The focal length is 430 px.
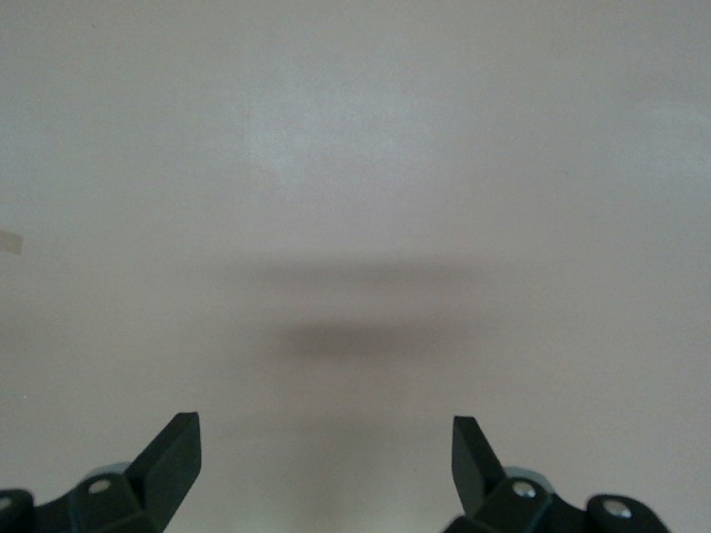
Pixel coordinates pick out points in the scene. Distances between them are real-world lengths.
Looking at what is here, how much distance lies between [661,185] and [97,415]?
2.447ft

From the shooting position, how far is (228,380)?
531 millimetres

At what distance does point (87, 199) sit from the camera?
1.587 ft

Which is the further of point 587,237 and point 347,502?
point 347,502

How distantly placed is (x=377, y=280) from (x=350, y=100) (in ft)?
0.680

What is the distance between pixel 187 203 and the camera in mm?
489

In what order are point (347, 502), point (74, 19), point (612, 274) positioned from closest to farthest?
point (74, 19) < point (612, 274) < point (347, 502)

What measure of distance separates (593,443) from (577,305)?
0.196m

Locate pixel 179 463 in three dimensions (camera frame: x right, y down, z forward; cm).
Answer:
(-5.6, 6.1, 13.4)

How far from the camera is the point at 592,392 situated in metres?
0.556

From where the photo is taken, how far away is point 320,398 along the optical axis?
0.540 metres

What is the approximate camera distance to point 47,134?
46.9cm

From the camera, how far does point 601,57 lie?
0.480m

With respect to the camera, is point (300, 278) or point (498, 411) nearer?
point (300, 278)

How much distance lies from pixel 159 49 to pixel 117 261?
0.790 ft

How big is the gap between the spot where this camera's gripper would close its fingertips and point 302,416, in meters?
0.406

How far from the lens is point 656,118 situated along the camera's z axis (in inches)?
19.49

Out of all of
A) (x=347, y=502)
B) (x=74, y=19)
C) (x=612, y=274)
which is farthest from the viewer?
(x=347, y=502)

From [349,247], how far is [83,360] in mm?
351

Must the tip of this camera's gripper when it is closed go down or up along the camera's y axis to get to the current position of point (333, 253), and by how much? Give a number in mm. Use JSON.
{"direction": "up", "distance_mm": 77}

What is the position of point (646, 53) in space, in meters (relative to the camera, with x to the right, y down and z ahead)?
(0.325, -0.243, 0.481)

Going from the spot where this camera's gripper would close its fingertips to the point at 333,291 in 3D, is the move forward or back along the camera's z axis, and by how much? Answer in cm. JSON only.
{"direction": "forward", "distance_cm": 35.1}

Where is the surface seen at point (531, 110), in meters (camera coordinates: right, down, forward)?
(0.197, -0.180, 0.487)

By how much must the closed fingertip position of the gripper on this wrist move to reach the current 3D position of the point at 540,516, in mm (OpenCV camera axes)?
(51, -4, -69)

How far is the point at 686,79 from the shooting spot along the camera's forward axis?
1.602 feet

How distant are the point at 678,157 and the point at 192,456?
59.7cm

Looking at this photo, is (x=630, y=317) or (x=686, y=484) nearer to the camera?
(x=630, y=317)
